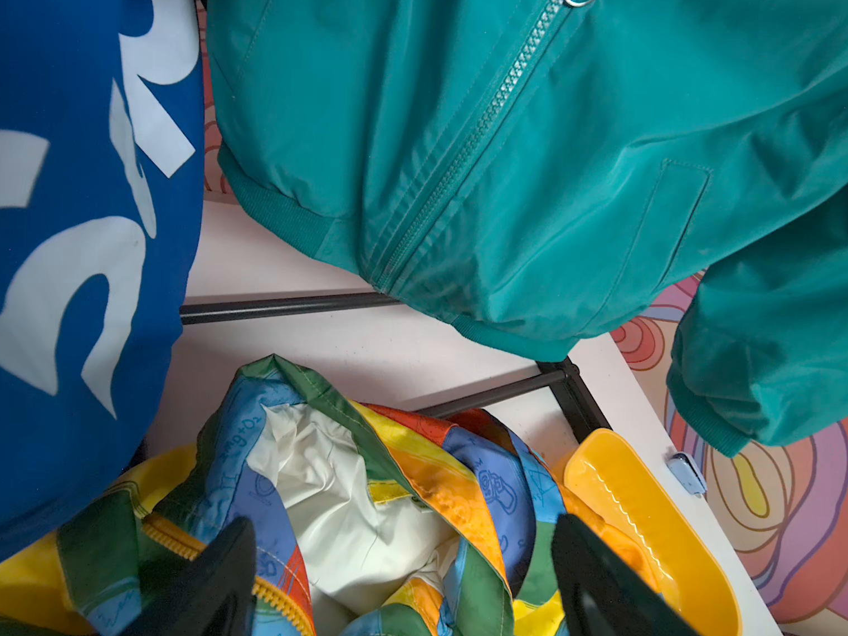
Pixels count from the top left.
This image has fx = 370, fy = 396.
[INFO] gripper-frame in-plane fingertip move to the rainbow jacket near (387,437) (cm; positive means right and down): (-1.2, 9.6)
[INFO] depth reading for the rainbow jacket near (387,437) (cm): 26.5
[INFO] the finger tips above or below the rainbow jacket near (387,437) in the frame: below
